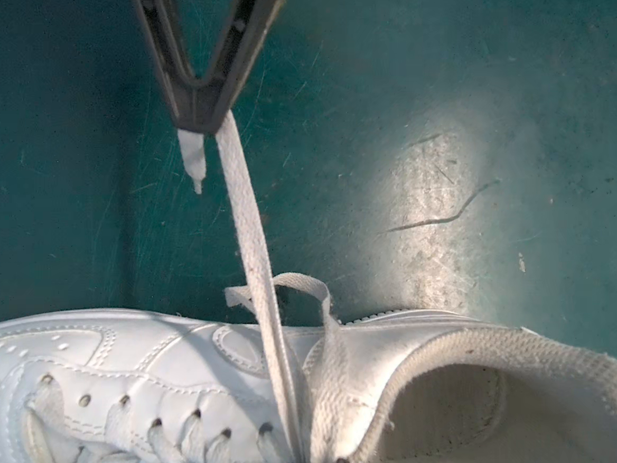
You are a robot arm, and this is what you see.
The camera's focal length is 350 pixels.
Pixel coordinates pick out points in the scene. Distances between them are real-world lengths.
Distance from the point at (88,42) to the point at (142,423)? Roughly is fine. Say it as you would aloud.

Eighteen centimetres

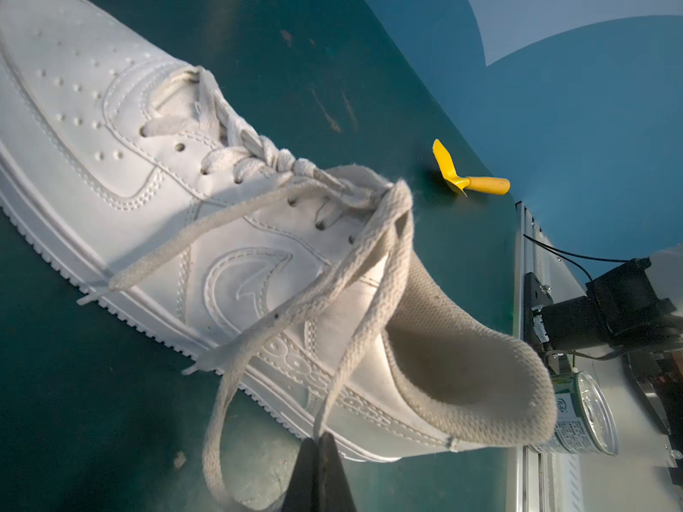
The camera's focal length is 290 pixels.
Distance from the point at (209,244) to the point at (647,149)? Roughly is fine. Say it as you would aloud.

Seventy-one centimetres

